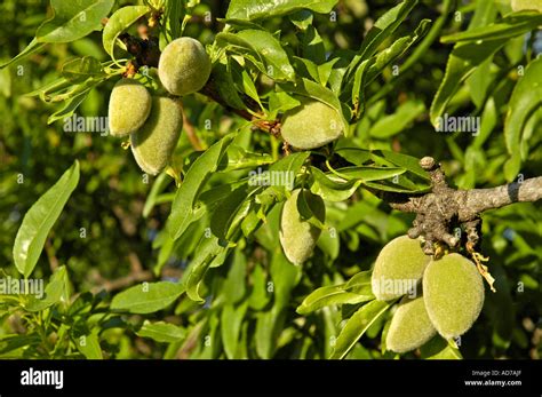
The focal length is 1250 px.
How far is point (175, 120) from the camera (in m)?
0.538
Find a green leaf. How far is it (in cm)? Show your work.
Location: (42, 221)
Edge pixels: (16, 267), (77, 160)
Span in pixels = sqrt((77 - 16)^2 + (267 - 160)^2) = 123 px
Actual span ≈ 6.2 cm
Depth = focal length * actual span / span in pixels = 1250 * 6.2 / 123 = 63.0 cm
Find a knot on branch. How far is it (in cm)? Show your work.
Location: (441, 213)
Edge pixels: (422, 158), (454, 247)
Span in pixels = sqrt((454 - 422)^2 + (247 - 158)^2) = 95 px
Actual span ≈ 4.0 cm
Depth = focal length * actual span / span in pixels = 1250 * 4.0 / 95 = 52.6 cm
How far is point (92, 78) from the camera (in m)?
0.531
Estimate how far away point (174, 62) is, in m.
0.510
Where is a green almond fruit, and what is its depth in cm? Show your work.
Location: (453, 294)
Edge pixels: (451, 254), (454, 336)
Span in pixels = sqrt((454 - 451)^2 + (336 - 254)^2) = 82 px
Actual span ≈ 3.4 cm
Depth = focal length * actual span / span in pixels = 1250 * 3.4 / 82 = 51.8 cm
